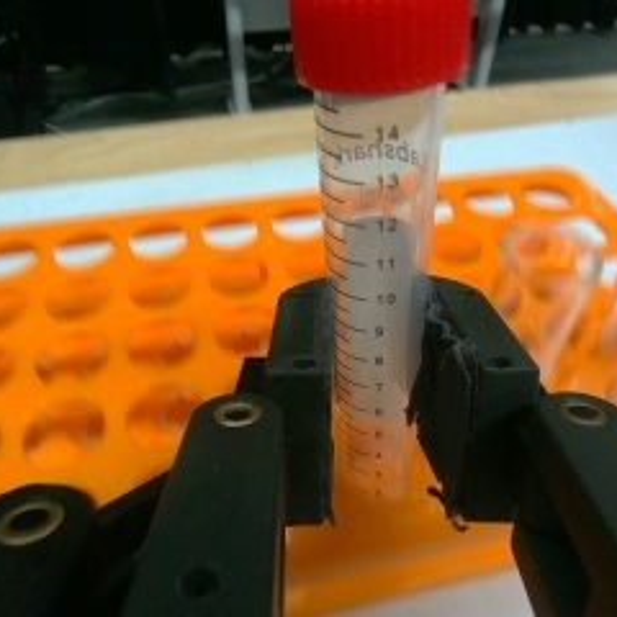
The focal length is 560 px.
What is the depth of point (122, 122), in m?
1.64
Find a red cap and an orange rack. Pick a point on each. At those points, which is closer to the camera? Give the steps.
Red cap: pixel (374, 44), depth ≈ 5.7 cm
Orange rack: pixel (26, 348), depth ≈ 14.4 cm
Depths: 5.7 < 14.4
Closer: red cap
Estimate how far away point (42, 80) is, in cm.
170.0
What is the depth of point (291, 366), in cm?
7.3
